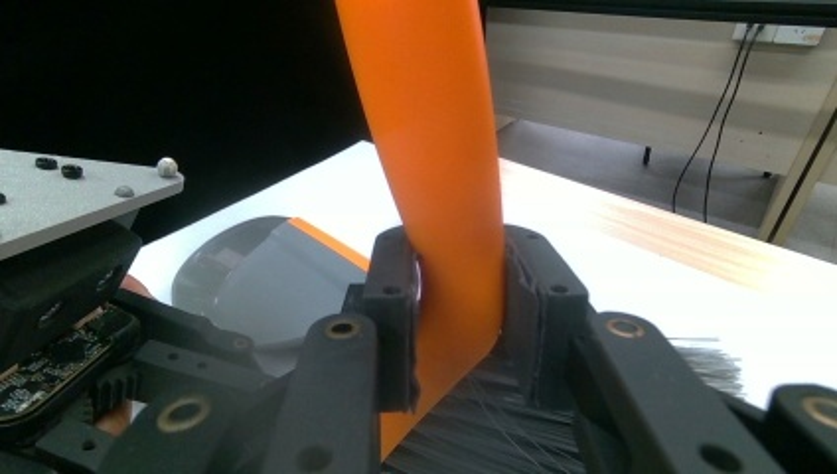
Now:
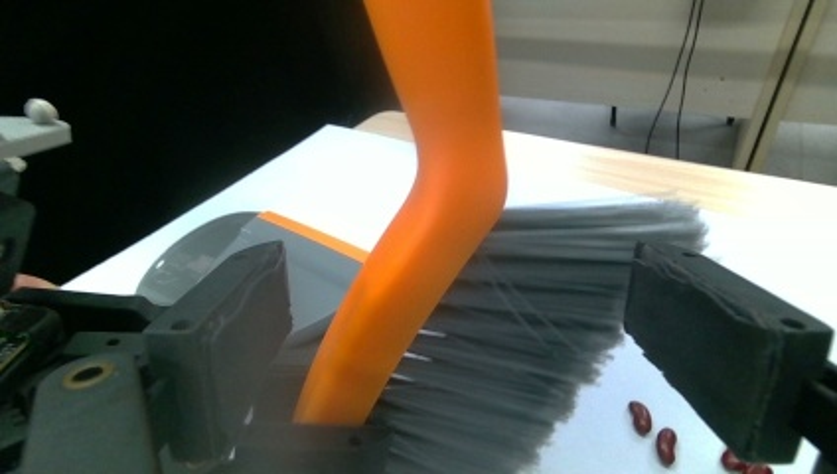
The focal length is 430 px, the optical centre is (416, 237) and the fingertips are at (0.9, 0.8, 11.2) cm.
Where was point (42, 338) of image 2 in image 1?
[122, 342]
